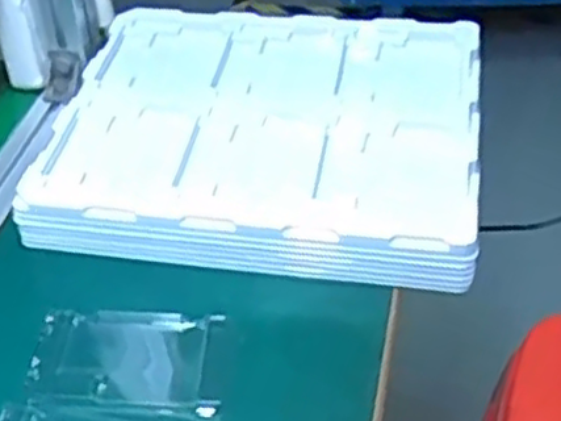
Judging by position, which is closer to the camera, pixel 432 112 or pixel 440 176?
pixel 440 176

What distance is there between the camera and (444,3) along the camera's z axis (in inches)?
83.46

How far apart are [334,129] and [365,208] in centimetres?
9.3

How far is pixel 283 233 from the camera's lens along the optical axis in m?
0.585

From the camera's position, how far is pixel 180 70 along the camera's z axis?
2.413 feet

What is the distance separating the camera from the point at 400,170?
0.636 meters

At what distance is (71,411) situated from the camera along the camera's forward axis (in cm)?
50.9

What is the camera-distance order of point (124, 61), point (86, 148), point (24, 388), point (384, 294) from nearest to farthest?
point (24, 388) → point (384, 294) → point (86, 148) → point (124, 61)

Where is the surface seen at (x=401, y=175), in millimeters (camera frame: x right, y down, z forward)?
(85, -24, 629)

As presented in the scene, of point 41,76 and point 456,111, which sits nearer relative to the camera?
point 456,111

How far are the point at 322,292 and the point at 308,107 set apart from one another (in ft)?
0.523

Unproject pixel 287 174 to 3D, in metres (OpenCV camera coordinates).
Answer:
(0.004, -0.025, 0.626)

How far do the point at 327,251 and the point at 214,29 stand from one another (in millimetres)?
286

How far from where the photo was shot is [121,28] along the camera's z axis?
0.791 metres

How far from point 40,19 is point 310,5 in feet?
5.877

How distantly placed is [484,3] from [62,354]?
173.8 centimetres

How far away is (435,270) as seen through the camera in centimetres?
57.8

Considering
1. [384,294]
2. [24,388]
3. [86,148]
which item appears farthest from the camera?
[86,148]

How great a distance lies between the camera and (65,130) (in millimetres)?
671

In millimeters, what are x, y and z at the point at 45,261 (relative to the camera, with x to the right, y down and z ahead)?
(-170, 36, 619)

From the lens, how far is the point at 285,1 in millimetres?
2589

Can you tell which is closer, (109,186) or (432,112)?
(109,186)

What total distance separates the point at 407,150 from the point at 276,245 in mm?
134
